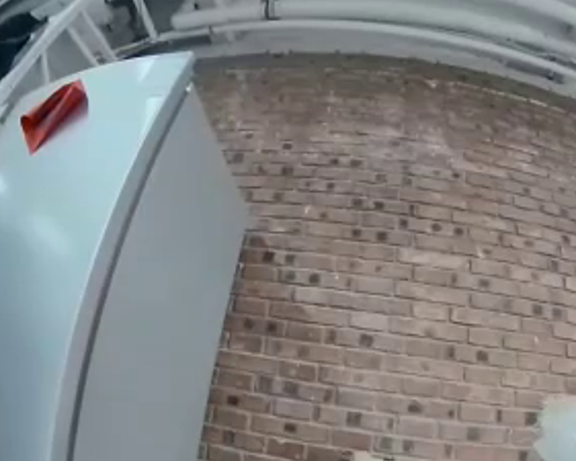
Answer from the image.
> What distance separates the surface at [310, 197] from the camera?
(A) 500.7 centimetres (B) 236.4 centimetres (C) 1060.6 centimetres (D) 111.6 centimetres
D
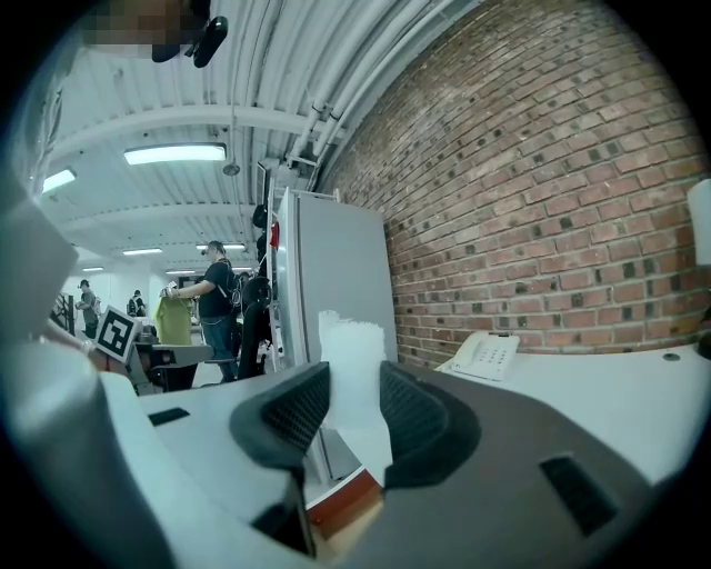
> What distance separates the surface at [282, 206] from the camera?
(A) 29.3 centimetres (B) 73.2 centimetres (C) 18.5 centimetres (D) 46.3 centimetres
B
